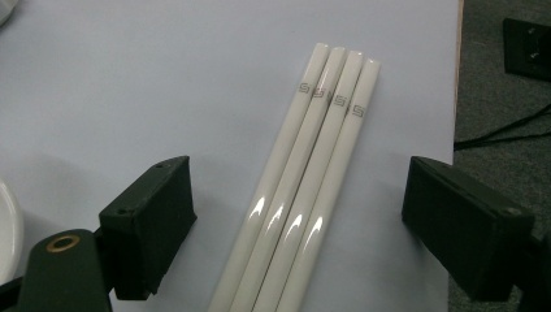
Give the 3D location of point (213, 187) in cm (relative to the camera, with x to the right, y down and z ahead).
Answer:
(-2.3, 1.2, 10.9)

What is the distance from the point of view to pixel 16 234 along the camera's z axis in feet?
0.27

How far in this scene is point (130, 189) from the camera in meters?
0.07

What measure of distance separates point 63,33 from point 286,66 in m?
0.12

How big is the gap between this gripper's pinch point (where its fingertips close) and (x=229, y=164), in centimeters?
2.7

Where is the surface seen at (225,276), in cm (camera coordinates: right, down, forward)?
(-1.6, 3.9, 9.1)

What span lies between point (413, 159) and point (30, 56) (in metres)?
0.18

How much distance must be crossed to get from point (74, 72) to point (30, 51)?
3.0cm

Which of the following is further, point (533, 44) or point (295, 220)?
point (533, 44)

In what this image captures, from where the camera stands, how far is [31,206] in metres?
0.10

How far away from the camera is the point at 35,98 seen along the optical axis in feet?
0.42

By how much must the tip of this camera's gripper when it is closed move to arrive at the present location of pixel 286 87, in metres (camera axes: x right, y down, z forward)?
(-0.003, -0.038, 0.019)

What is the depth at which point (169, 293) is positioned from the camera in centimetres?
9.2

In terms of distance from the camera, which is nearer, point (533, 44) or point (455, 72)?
point (455, 72)

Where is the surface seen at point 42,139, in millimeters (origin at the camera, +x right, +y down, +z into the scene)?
(-98, -7, 118)

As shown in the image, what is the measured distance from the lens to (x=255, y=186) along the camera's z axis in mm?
109

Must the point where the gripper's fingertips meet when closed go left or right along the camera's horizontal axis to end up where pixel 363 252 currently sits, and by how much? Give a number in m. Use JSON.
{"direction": "right", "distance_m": 0.022}

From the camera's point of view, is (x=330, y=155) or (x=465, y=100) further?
(x=465, y=100)

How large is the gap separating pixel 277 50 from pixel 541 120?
1.23 metres

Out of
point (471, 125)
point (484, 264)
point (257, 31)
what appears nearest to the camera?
point (484, 264)

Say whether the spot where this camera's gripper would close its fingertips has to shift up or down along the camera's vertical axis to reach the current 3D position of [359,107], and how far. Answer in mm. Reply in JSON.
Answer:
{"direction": "up", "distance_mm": 27}

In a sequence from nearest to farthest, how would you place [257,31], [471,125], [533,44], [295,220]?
[295,220], [257,31], [471,125], [533,44]

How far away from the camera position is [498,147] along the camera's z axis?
0.91 m

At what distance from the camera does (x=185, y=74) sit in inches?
5.31

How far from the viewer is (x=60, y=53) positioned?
14.1cm

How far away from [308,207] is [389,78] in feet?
0.25

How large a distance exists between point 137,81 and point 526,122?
1240mm
